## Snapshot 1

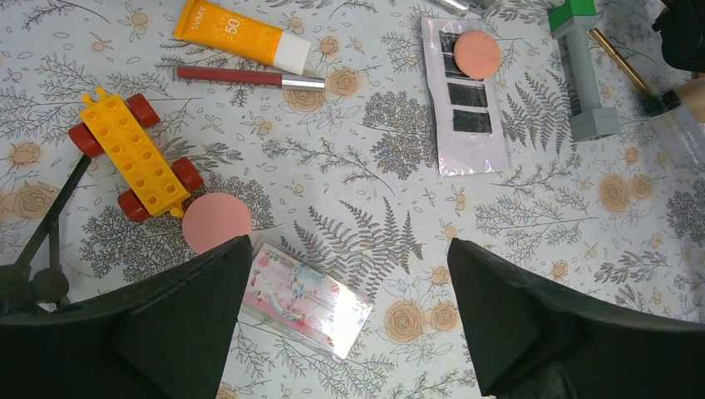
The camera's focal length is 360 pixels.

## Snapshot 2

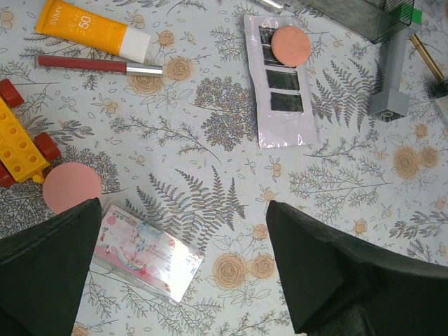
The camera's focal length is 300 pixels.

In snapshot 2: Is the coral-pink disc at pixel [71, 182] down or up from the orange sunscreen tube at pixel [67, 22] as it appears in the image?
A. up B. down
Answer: B
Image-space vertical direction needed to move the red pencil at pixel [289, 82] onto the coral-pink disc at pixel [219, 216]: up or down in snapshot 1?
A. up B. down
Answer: B
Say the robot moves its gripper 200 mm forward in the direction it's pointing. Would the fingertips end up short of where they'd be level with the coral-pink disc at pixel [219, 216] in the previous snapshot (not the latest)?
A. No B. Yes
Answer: A
